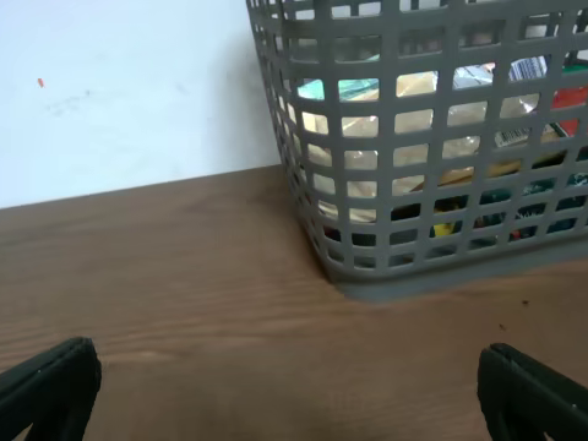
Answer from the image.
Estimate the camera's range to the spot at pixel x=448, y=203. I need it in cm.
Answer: Approximately 30.1 cm
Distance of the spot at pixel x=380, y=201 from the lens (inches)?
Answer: Approximately 10.9 in
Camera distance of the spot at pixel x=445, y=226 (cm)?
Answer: Approximately 31.2 cm
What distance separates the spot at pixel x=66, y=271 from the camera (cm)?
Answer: Approximately 43.4 cm
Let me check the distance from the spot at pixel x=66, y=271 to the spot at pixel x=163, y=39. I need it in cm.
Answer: Approximately 31.6 cm
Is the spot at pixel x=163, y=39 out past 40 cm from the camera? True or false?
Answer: True
